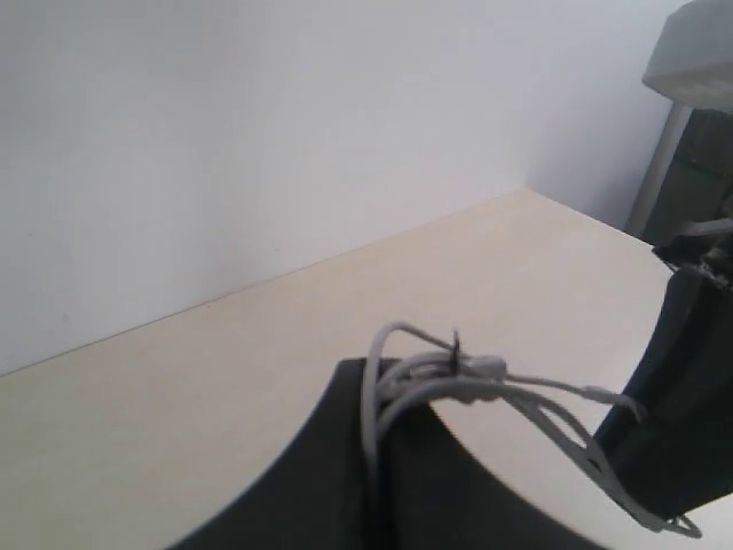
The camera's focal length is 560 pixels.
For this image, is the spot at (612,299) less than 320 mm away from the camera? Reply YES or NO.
NO
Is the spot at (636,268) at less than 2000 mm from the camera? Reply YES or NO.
YES
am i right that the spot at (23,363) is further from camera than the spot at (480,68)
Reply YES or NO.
NO
